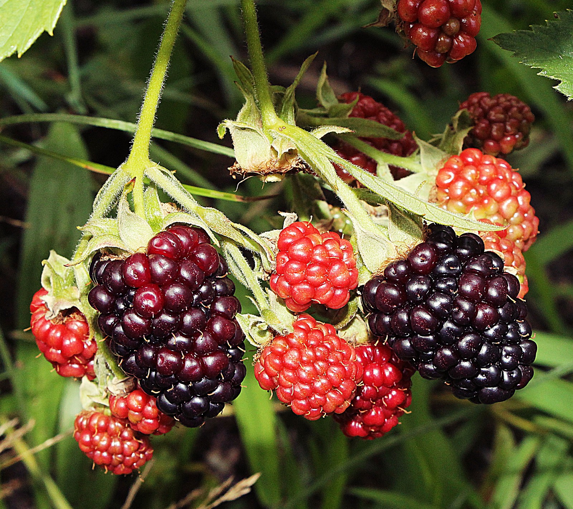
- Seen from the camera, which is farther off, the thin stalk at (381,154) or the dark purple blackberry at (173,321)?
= thin stalk
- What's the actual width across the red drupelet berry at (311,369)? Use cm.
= 1.3
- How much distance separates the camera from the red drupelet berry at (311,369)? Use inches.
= 4.4
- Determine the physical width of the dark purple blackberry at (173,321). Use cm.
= 1.6
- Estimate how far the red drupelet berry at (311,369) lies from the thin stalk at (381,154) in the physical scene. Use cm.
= 3.7
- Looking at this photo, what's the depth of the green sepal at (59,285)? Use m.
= 0.123
